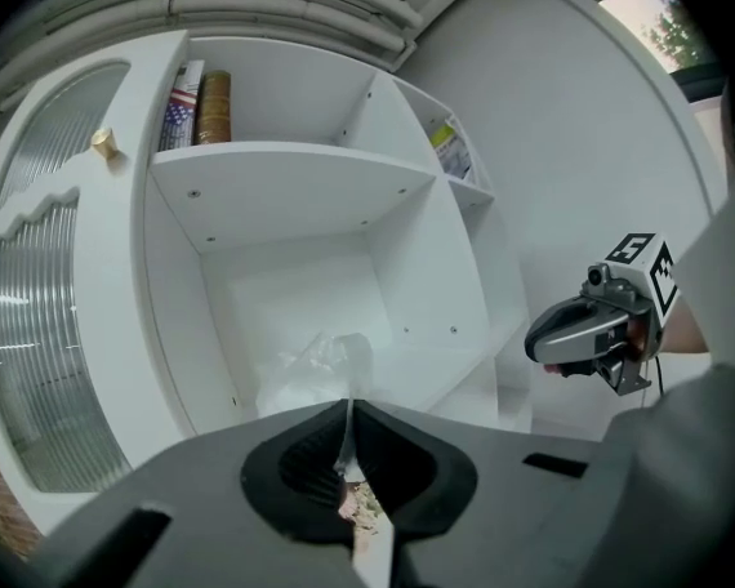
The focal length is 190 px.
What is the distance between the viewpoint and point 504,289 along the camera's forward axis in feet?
1.64

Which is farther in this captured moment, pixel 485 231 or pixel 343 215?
pixel 485 231

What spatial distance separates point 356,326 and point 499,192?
33.07 inches

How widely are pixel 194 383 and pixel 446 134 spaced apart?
763 mm

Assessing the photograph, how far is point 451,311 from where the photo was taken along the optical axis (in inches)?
13.84

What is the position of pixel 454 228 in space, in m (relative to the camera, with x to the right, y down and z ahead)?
(0.148, -0.111, 0.313)

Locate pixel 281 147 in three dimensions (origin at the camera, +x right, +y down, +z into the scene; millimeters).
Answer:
(-82, -148, 159)

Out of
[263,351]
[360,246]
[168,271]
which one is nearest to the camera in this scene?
[168,271]

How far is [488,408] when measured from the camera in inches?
12.98

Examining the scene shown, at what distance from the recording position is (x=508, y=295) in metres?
0.49

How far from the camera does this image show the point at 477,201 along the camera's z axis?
0.47 m

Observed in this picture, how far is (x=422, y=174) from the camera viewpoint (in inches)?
11.38

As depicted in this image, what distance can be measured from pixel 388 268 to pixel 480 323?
23.1 centimetres

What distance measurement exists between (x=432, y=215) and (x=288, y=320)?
1.104ft

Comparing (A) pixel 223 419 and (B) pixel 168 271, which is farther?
(A) pixel 223 419

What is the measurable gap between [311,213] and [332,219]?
0.06m

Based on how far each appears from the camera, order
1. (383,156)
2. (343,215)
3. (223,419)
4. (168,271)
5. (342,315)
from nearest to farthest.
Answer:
1. (168,271)
2. (223,419)
3. (383,156)
4. (343,215)
5. (342,315)

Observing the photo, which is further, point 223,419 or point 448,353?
point 448,353

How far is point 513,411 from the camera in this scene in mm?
428

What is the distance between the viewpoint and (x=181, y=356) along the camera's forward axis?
11.7 cm

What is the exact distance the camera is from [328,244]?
17.11 inches

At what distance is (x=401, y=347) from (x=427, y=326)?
0.10 metres

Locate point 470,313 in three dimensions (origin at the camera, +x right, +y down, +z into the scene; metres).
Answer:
(0.180, 0.033, 0.324)
